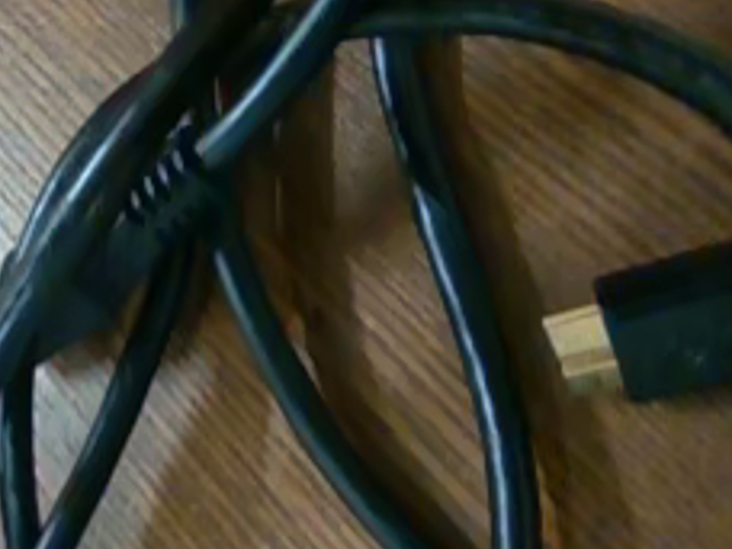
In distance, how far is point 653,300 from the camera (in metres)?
0.12

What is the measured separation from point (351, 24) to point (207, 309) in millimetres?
44

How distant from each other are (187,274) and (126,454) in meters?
0.03

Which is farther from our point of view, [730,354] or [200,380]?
[200,380]

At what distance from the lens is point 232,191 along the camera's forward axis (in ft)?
0.49

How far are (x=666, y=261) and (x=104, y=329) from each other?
78 millimetres

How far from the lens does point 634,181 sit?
0.14 m

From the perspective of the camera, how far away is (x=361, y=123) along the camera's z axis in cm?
15.2

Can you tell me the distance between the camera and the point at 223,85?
147 mm

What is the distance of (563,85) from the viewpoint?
144 millimetres

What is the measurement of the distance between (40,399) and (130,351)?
0.072 feet

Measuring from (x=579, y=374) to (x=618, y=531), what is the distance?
0.02 m

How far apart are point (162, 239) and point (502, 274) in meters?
0.04

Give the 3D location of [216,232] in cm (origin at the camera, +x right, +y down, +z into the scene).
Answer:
(-2.1, -0.6, 14.8)

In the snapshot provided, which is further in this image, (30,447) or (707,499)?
(30,447)

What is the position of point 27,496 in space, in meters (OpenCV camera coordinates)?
(-0.050, 0.033, 0.149)

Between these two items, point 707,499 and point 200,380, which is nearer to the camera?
point 707,499

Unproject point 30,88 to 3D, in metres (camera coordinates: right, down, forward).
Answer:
(-0.056, -0.032, 0.172)

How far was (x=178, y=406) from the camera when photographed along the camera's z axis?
6.01 inches

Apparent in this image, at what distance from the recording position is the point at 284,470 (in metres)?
0.15

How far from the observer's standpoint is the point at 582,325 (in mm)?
130
